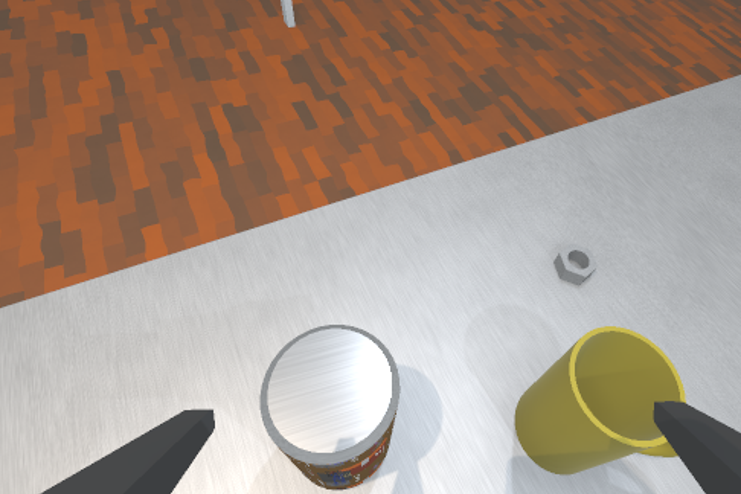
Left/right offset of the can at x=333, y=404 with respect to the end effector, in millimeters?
47 millimeters left.
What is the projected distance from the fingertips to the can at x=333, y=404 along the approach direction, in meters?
About 0.088 meters.
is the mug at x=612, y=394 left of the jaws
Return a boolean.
False
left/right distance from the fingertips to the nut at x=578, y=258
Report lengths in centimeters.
Should be 14.0 centimeters right.
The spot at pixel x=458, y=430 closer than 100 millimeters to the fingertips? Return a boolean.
False
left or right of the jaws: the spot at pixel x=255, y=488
That's left.
